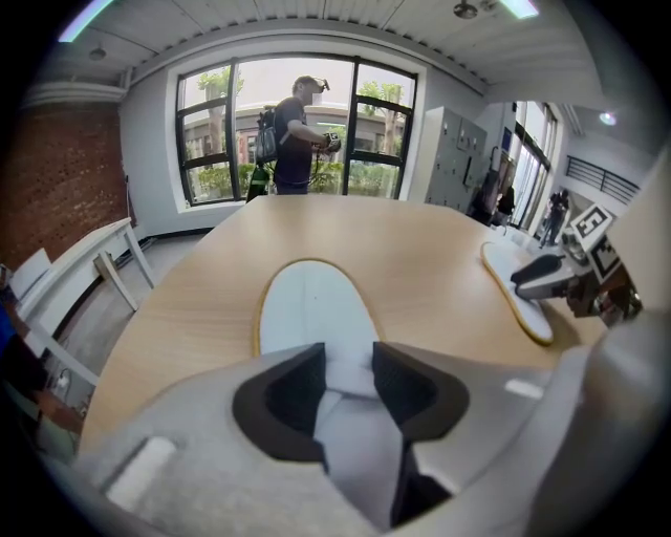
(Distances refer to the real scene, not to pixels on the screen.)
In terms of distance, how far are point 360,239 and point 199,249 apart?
1.030ft

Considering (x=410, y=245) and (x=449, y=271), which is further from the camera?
(x=410, y=245)

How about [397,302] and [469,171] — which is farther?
[469,171]

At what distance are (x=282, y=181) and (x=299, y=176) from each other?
131 mm

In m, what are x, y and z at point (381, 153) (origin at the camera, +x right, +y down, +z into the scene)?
(0.604, -1.710, 2.069)

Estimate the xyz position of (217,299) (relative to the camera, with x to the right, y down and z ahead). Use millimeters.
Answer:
(-144, 40, 153)

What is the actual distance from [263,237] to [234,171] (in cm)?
234.7

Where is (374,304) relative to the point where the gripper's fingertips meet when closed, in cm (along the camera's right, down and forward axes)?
(2.9, -1.0, 6.1)

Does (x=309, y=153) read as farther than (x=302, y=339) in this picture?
Yes

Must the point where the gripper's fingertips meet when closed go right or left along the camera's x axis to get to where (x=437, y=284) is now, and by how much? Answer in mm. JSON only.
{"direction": "right", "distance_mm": 130}

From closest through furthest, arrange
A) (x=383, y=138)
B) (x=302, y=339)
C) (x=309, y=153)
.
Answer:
(x=302, y=339), (x=309, y=153), (x=383, y=138)

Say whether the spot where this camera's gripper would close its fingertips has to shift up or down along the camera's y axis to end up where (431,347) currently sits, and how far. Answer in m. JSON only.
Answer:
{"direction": "down", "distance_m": 0.030}

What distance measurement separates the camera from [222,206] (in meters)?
1.820

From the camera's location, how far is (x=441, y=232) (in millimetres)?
395

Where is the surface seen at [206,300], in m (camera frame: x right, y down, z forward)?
(-0.159, 0.041, 0.150)

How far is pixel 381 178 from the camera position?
2.322 metres

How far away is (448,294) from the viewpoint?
19.1 centimetres

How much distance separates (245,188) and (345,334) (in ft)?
8.708

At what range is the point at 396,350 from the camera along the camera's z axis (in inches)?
3.17

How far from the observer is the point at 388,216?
0.454 meters

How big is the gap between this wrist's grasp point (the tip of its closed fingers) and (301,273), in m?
0.080

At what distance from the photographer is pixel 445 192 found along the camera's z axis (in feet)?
5.903

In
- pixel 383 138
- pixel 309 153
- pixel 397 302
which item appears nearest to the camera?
pixel 397 302

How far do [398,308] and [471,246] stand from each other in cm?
33.6

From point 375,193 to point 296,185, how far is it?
69.34 inches

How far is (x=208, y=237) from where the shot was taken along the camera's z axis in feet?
0.914

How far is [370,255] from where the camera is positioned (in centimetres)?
26.0
